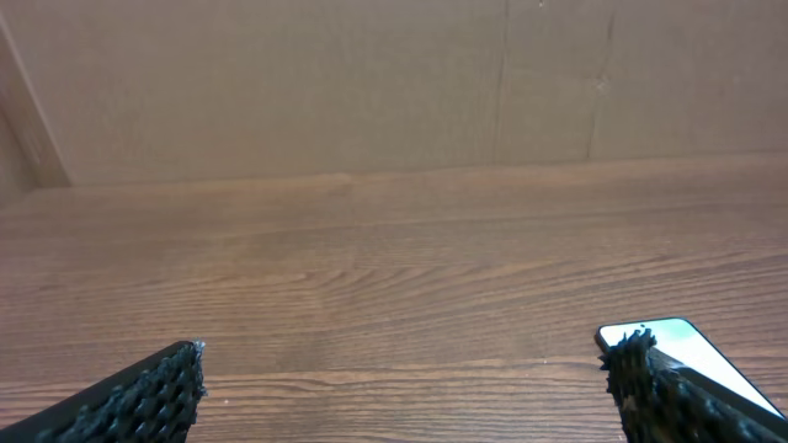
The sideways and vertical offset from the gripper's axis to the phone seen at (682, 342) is 213 millimetres right and 136 millimetres down.
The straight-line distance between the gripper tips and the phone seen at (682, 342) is 296 millimetres.
